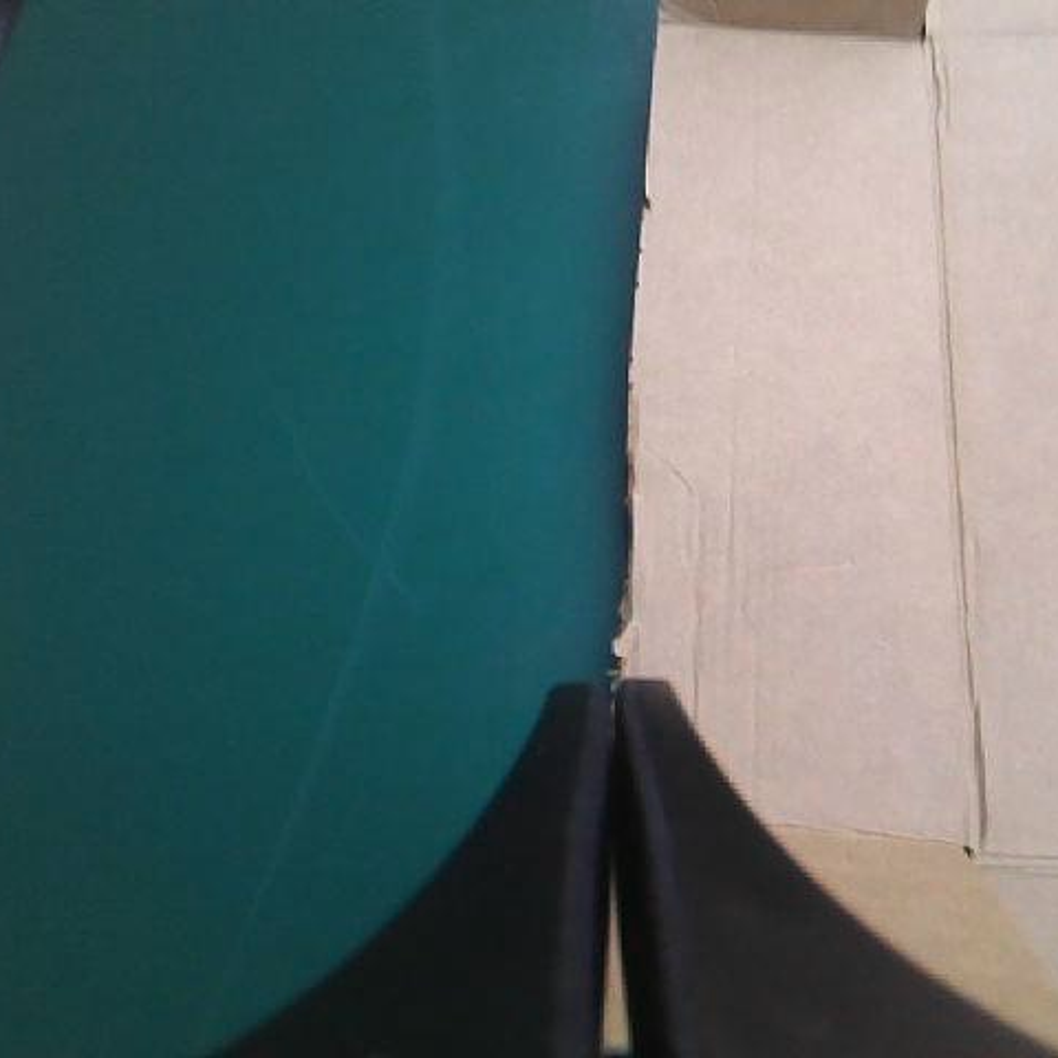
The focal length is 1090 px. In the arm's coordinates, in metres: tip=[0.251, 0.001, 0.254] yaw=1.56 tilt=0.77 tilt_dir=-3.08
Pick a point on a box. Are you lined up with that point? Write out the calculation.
Box: pixel (898, 441)
Spot straight below the gripper: (663, 868)
Error right in the image ≈ 0.079 m
Error up in the image ≈ 0.124 m
Image right, in the arm's axes = (cos(yaw), sin(yaw)) = (cos(1.56), sin(1.56)) = (0.011, 1.000)
Image up, in the arm's axes = (-sin(yaw), cos(yaw)) = (-1.000, 0.011)
Move = error right * image right + error up * image up = 0.079 * (0.011, 1.000) + 0.124 * (-1.000, 0.011) = (-0.123, 0.080) m
Goal = tip + move = (0.251, 0.001) + (-0.123, 0.080) = (0.128, 0.081) m
Distance to move = sqrt((-0.123)^2 + 0.080^2) = 0.147 m
Lined up (within 0.02 m)? 0.147 >= 0.02, so no
